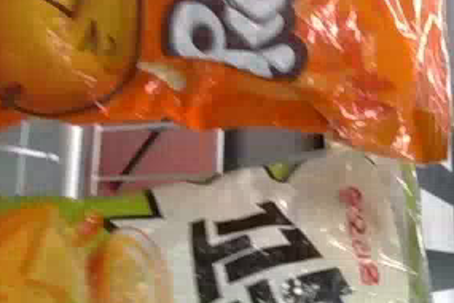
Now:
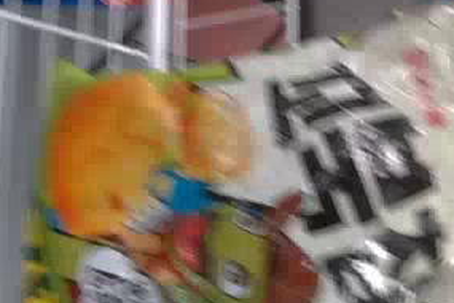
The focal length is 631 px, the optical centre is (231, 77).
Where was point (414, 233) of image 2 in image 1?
out of view
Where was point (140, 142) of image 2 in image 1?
[42, 289]
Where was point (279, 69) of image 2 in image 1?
[202, 205]
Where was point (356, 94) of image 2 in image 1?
[284, 240]
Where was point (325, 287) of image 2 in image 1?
out of view
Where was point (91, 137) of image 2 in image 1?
out of view
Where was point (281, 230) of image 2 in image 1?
out of view
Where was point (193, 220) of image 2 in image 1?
out of view
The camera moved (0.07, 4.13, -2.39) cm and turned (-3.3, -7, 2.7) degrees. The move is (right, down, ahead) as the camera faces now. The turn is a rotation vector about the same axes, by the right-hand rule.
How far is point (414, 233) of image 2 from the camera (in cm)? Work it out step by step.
Match in image 1: out of view, so can't triangulate
Depth ~ 24.2 cm
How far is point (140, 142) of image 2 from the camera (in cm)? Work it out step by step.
Match in image 1: (42, 289)
Lens distortion: small
Without the rotation = (42, 289) rotated by (3.3, 7, -2.7) degrees = (135, 251)
Parallax in y = 251 - 142 = 109 px
Pixels from centre = 251 - 77 = 174 px
Depth = (focal length * move down - pixels from centre * move ahead) / parallax = (631 * 4.13 - 174 * (-2.39)) / 109 = (2606.03 - (-415.86)) / 109 = 3021.89 / 109 = 27.7 cm
